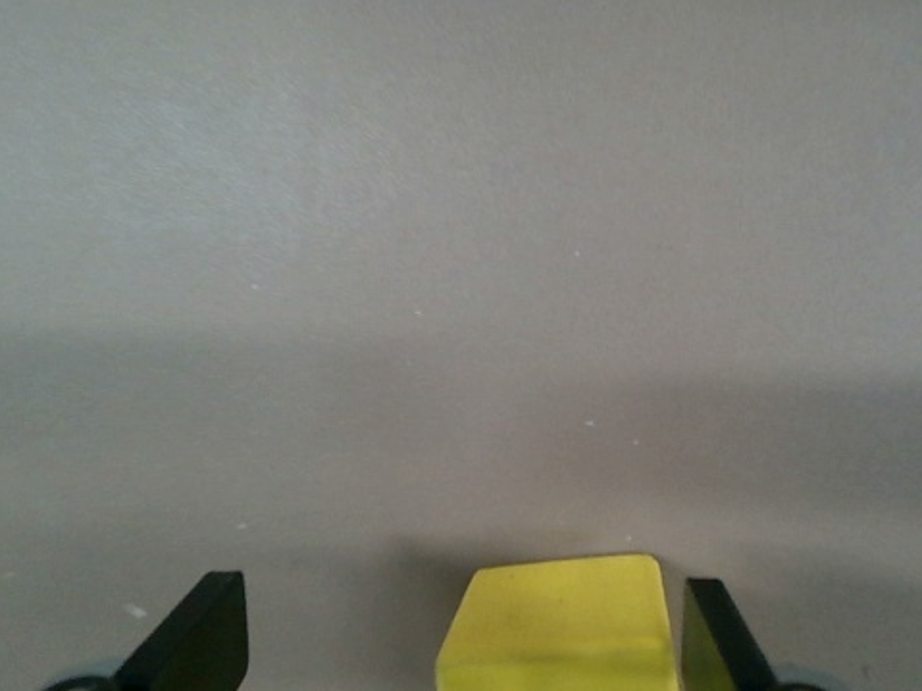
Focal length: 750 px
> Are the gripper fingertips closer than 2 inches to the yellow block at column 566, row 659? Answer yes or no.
yes
